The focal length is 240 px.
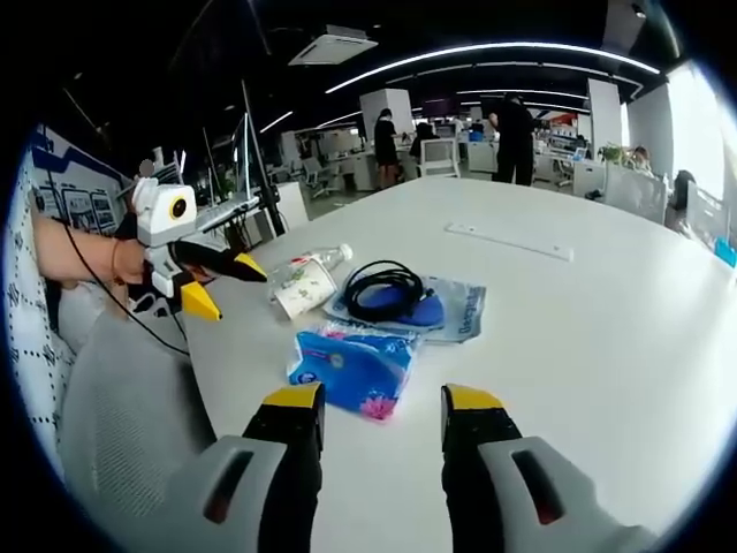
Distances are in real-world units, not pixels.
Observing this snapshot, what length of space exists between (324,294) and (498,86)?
19.753ft

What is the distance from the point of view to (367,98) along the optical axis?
4357 millimetres

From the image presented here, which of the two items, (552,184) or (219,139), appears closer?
(552,184)

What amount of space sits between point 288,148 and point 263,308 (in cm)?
576.4

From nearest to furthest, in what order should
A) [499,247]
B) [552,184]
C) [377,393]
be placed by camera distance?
[377,393] < [499,247] < [552,184]

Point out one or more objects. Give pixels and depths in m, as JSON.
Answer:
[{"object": "blue packet", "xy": [351, 363], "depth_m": 0.243}]

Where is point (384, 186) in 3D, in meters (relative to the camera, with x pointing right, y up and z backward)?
(0.067, 1.482, -3.616)

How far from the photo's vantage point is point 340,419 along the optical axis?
0.21 metres

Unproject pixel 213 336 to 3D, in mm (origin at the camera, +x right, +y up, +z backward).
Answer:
(-288, -98, -341)

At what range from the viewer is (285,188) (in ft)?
6.22

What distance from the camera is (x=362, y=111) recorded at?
459.4 centimetres

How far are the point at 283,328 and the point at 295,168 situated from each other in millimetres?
5489

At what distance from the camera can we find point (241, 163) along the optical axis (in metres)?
0.54

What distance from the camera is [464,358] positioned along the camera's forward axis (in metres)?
0.25

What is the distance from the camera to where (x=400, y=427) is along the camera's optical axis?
194 mm

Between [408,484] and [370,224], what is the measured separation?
600mm

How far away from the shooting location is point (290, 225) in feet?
6.72

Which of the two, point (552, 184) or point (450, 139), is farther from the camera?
point (552, 184)
